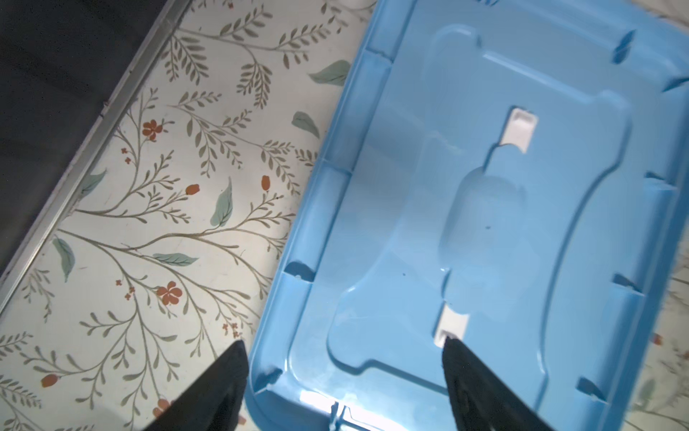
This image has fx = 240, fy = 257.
1. So how far away from us is the surface at [312, 314] in this picture?
A) 11.4in
B) 6.5in
C) 3.7in
B)
2. Compute the norm of the vector from the surface at [290, 405] to the surface at [295, 361].
A) 1.1in
B) 1.8in
C) 2.7in
D) 4.2in
A)
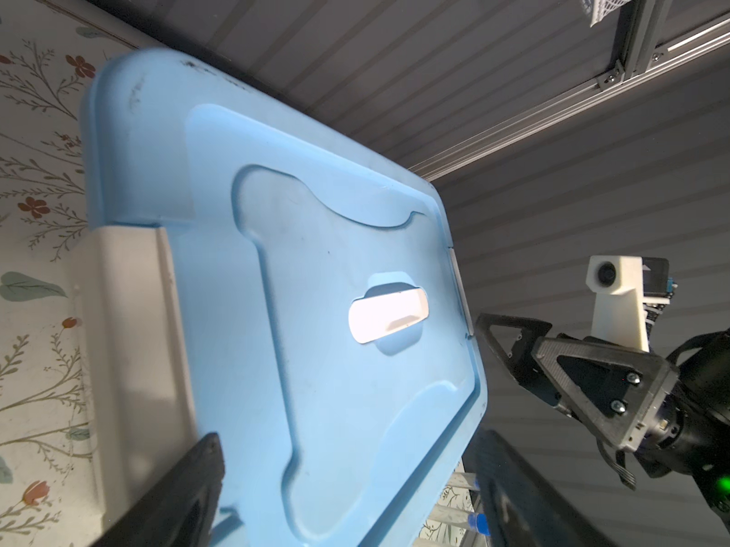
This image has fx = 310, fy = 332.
3. So how far away from us is the surface at [264, 189] in this picture?
A) 12.6in
B) 5.9in
B)
4. Compute the norm of the vector from the surface at [111, 329] to the surface at [480, 396].
A) 12.3in
B) 7.5in
A)
